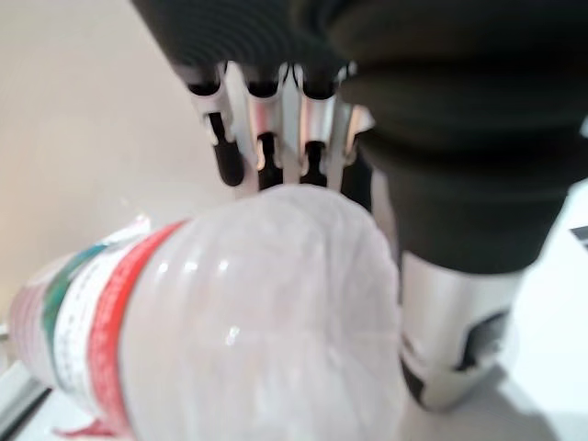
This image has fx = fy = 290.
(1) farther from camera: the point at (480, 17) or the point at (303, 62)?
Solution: The point at (303, 62), by depth.
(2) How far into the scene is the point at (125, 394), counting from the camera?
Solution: It's roughly 7.1cm from the lens.
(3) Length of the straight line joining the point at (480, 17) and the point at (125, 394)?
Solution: roughly 10.2cm
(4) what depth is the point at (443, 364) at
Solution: It's roughly 7.3cm from the lens.
